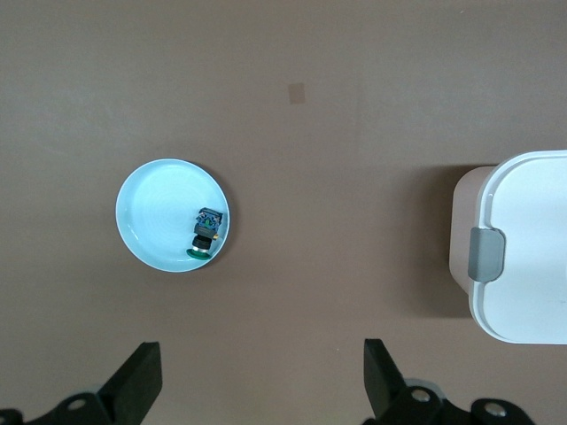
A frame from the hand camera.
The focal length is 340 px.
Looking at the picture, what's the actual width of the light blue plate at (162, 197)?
0.183 m

